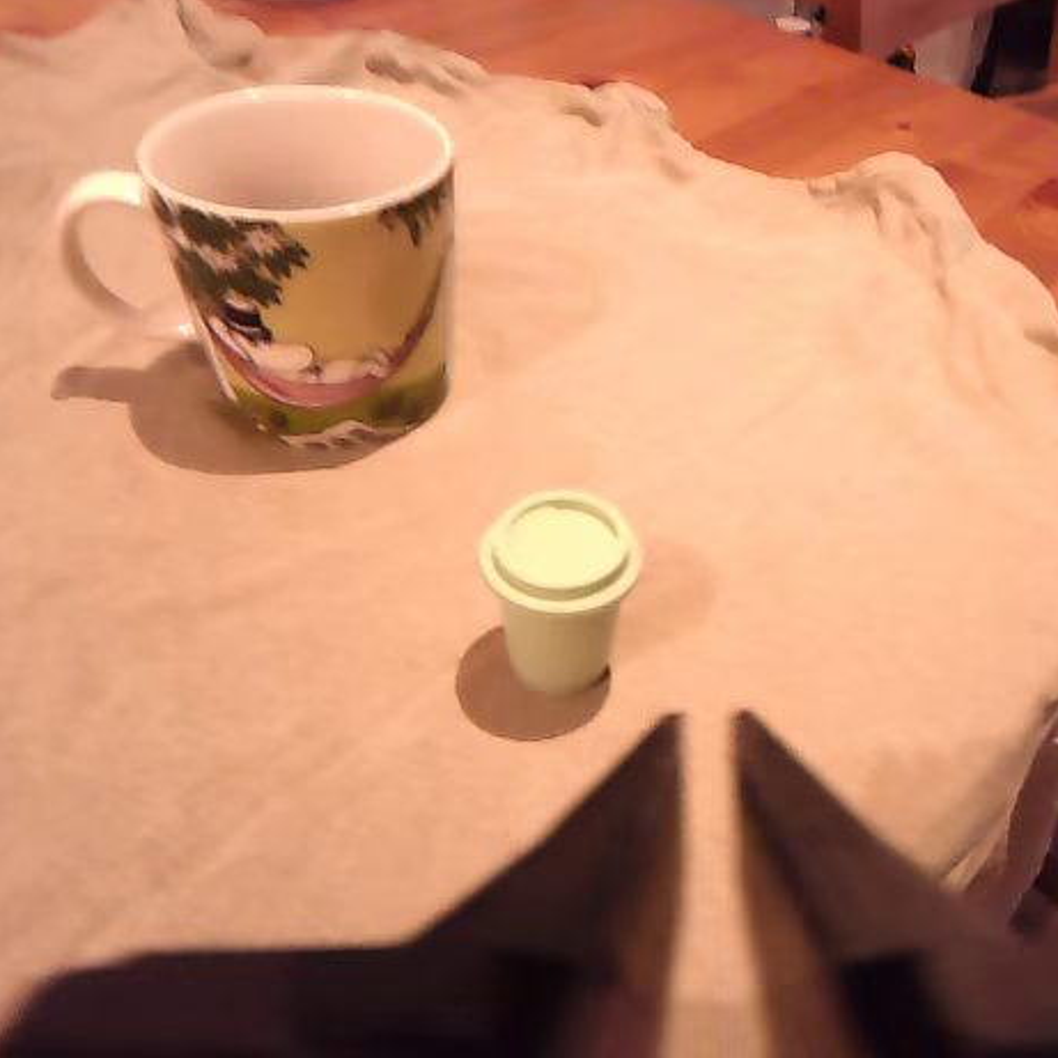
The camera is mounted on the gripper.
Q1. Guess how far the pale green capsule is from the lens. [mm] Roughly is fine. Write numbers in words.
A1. two hundred twenty-one millimetres

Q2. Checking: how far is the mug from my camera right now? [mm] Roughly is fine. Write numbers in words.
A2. two hundred sixty-one millimetres

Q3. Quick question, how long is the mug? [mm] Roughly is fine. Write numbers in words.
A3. one hundred six millimetres

